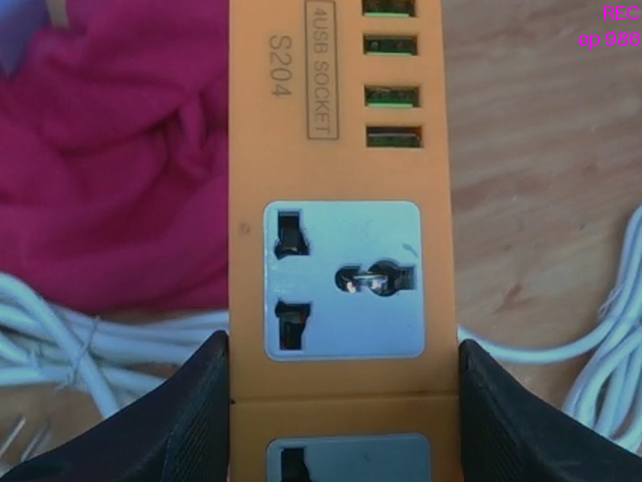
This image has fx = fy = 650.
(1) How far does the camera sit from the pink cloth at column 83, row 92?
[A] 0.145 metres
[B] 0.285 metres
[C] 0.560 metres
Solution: [B]
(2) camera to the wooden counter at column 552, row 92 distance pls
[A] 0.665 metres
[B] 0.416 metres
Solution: [B]
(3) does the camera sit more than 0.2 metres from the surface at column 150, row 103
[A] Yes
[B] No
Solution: [A]
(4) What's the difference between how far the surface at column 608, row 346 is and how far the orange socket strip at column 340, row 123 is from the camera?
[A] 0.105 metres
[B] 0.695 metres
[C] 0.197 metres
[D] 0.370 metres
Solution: [C]
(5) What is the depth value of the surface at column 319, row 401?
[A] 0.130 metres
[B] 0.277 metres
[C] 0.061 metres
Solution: [A]
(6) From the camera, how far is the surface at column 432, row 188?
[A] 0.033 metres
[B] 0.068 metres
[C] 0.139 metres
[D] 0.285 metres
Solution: [C]
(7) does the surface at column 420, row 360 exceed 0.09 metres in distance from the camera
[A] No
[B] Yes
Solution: [B]
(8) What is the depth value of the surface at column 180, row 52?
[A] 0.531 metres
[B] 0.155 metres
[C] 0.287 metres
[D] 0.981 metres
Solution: [C]
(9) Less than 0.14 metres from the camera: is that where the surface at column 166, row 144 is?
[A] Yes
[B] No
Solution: [B]
